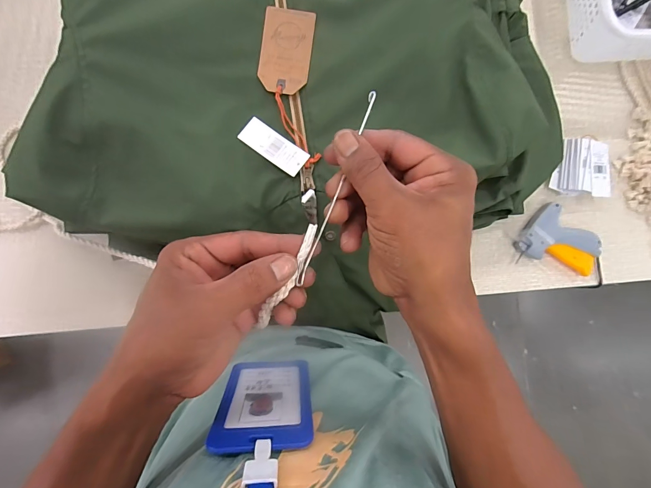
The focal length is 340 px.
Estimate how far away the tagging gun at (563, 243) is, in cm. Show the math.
Endpoints: (523, 228), (601, 252)
Real span ≈ 12.7 cm
Apparent span = sqrt((601 - 523)^2 + (252 - 228)^2) = 82 px
Distance = focal length * real span / apparent span = 340 * 12.7 / 82 = 52.7 cm
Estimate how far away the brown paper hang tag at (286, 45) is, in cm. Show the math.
Endpoints: (294, 9), (283, 94)
Real span ≈ 10.0 cm
Apparent span = sqrt((294 - 283)^2 + (94 - 9)^2) = 86 px
Distance = focal length * real span / apparent span = 340 * 10.0 / 86 = 39.5 cm
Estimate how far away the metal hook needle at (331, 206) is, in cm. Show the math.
Endpoints: (375, 91), (297, 285)
Real span ≈ 13.3 cm
Apparent span = sqrt((375 - 297)^2 + (285 - 91)^2) = 209 px
Distance = focal length * real span / apparent span = 340 * 13.3 / 209 = 21.6 cm
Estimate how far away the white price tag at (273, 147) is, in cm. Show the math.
Endpoints: (244, 126), (302, 167)
Real span ≈ 8.2 cm
Apparent span = sqrt((302 - 244)^2 + (167 - 126)^2) = 71 px
Distance = focal length * real span / apparent span = 340 * 8.2 / 71 = 39.3 cm
